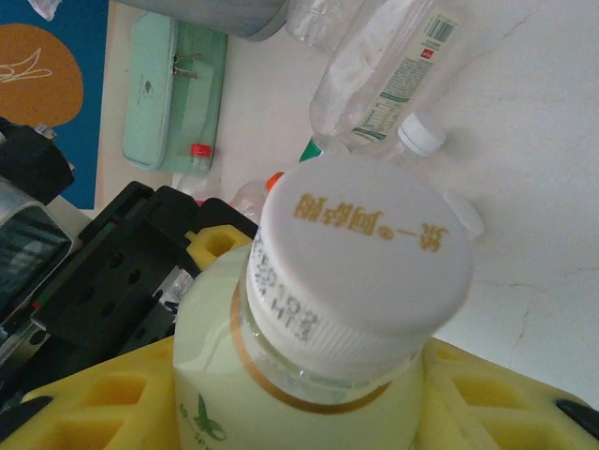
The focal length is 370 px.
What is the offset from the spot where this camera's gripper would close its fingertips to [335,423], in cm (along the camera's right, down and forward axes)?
(0.5, -0.1, -3.4)

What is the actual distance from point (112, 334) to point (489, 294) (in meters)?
0.242

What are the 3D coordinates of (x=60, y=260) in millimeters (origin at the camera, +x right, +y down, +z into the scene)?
(-87, 13, 134)

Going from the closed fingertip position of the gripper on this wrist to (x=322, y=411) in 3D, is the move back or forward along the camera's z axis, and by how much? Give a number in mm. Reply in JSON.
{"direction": "back", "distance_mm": 35}

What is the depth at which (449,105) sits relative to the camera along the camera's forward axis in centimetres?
28.8

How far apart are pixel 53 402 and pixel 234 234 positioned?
0.308ft

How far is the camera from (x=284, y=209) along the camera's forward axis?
53mm

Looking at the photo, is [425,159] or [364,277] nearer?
[364,277]

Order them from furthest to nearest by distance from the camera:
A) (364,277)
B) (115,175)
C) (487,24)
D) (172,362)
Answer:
(115,175), (487,24), (172,362), (364,277)

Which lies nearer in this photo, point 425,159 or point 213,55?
point 425,159

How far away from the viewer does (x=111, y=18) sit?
0.652 m

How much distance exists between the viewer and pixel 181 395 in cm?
6.8

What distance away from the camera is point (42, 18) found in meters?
0.595

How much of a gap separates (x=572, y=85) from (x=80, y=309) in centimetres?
29.2

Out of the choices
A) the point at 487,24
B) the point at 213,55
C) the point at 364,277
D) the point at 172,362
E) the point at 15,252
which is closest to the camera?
the point at 364,277

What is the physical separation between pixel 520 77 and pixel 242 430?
0.925 ft

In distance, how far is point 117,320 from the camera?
15.5 cm

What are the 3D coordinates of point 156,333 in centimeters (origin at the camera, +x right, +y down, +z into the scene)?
(-6.8, 5.2, 17.7)

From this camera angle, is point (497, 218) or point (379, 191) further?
point (497, 218)

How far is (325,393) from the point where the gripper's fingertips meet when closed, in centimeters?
3.8

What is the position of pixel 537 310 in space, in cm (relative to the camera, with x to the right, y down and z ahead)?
(15.8, 5.6, 23.9)

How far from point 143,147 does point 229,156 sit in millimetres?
155

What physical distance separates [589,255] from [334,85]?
0.690ft

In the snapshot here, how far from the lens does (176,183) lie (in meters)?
0.747

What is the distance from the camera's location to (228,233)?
149mm

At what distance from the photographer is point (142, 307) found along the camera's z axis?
0.168 meters

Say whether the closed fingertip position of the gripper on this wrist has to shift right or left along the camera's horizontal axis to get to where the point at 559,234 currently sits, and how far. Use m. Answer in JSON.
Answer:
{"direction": "right", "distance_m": 0.164}
